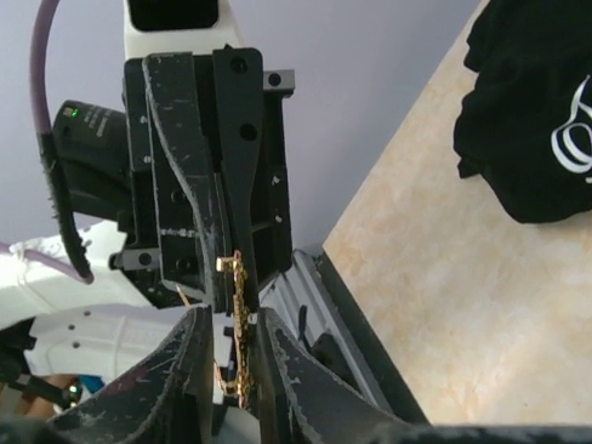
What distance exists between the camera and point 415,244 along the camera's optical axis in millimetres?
597

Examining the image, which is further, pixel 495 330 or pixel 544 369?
pixel 495 330

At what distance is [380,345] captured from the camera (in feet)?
1.93

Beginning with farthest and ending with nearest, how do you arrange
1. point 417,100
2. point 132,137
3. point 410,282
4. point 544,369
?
point 417,100 → point 410,282 → point 544,369 → point 132,137

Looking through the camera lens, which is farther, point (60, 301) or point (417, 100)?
point (417, 100)

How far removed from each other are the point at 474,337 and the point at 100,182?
341 mm

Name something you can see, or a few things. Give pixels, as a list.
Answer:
- brooch (242, 337)

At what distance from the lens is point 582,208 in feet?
1.34

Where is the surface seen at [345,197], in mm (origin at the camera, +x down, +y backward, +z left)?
(-38, -832, -74)

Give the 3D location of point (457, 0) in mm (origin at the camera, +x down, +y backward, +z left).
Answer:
(-302, -750, -219)

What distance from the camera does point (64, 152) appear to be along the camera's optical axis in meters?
0.29

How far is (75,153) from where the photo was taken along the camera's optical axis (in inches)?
11.57

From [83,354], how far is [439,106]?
0.50 m

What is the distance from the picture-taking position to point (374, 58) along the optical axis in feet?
2.48

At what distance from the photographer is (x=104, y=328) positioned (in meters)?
0.49

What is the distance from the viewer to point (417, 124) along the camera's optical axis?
69.6 cm

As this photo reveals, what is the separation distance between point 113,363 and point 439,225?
1.196 feet

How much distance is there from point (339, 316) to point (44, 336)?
36.3 cm
